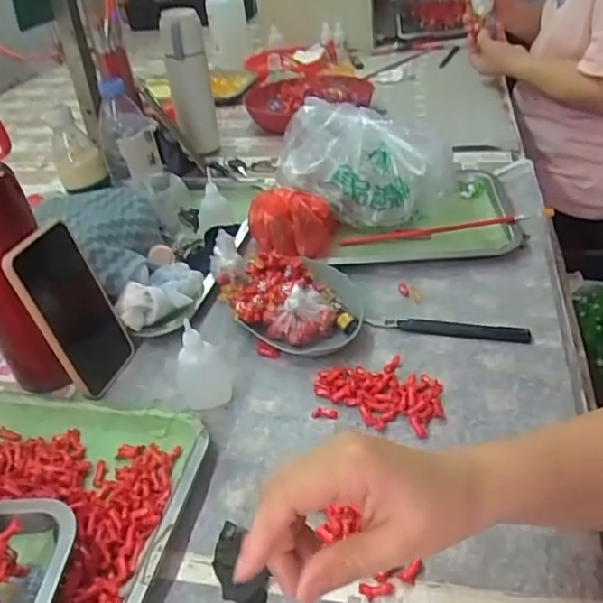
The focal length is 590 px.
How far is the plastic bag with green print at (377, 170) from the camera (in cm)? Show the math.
Opposite edges: (288, 125), (452, 190)
Physical size across the line of sight ≈ 22.5 cm
Size in the image = √((452 - 288)² + (190 - 125)²) = 176 px
Depth = focal length × physical size / size in the image = 590 × 22.5 / 176 = 75.4 cm
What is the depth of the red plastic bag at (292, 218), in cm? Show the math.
Opposite edges: (248, 222), (336, 222)
Physical size across the line of sight ≈ 10.5 cm
Size in the image = 336 - 248 = 88 px
Depth = focal length × physical size / size in the image = 590 × 10.5 / 88 = 70.4 cm
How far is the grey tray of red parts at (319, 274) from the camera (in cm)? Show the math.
Opposite edges: (265, 343), (348, 277)
Physical size across the line of sight ≈ 11.1 cm
Size in the image = √((348 - 265)² + (343 - 277)²) = 106 px
Depth = focal length × physical size / size in the image = 590 × 11.1 / 106 = 61.8 cm
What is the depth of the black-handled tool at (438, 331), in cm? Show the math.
Opposite edges: (364, 322), (531, 336)
Physical size across the line of sight ≈ 16.7 cm
Size in the image = √((531 - 364)² + (336 - 322)²) = 168 px
Depth = focal length × physical size / size in the image = 590 × 16.7 / 168 = 58.6 cm
